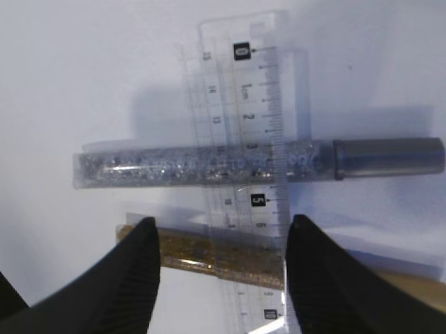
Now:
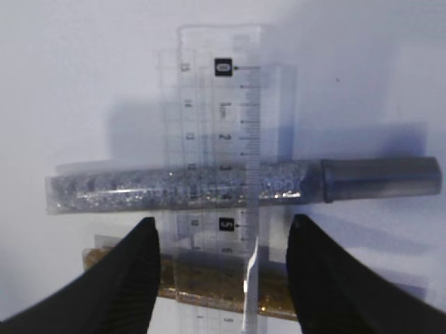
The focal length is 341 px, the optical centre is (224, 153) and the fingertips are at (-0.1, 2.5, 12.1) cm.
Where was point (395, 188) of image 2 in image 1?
[401, 167]
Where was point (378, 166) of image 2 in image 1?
[386, 145]
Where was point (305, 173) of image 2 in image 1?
[318, 150]
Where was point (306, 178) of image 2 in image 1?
[319, 155]
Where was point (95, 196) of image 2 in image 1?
[121, 171]
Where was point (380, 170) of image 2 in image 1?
[388, 149]
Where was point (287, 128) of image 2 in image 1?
[304, 109]
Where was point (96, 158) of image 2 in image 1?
[122, 137]
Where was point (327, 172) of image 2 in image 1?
[339, 151]
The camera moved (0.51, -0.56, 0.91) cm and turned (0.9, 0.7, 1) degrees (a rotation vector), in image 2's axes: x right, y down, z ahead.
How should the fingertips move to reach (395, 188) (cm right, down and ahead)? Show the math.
Match in image 1: (401, 167)
Lens distortion: small
With the camera's turn undone = (401, 167) rotated by (-0.9, -0.7, -1) degrees = (396, 169)
Disparity in y = 169 - 188 = -19 px
Pixels from centre = 169 - 153 = 16 px
Depth = (focal length * move down - pixels from centre * move ahead) / disparity = (341 * (-0.56) - 16 * 0.91) / (-19) = (-190.96 - 14.56) / (-19) = -205.52 / (-19) = 10.8 cm
Right of the camera = (x - centre x) * depth / focal length = (395 - 224) * 10.8 / 341 = 5.4 cm
Down from the camera = (y - centre y) * depth / focal length = (188 - 153) * 10.8 / 341 = 1.1 cm
Offset = (right, down, depth) - fingertips = (5.4, 1.1, 10.8) - (-0.1, 2.5, 12.1) = (5.5, -1.4, -1.3) cm
Would the fingertips close on that exact spot? no
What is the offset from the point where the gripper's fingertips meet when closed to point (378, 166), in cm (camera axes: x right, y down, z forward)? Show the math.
Match in image 1: (386, 145)
Lens distortion: small
With the camera's turn undone = (386, 145) rotated by (-0.9, -0.7, -1) degrees = (381, 148)
Disparity in y = 148 - 166 = -18 px
Pixels from centre = 148 - 153 = -5 px
Depth = (focal length * move down - pixels from centre * move ahead) / disparity = (341 * (-0.56) - (-5) * 0.91) / (-18) = (-190.96 - (-4.55)) / (-18) = -186.41 / (-18) = 10.4 cm
Right of the camera = (x - centre x) * depth / focal length = (378 - 224) * 10.4 / 341 = 4.7 cm
Down from the camera = (y - centre y) * depth / focal length = (166 - 153) * 10.4 / 341 = 0.4 cm
Offset = (right, down, depth) - fingertips = (4.7, 0.4, 10.4) - (-0.1, 2.5, 12.1) = (4.8, -2.1, -1.7) cm
Would the fingertips close on that exact spot? no
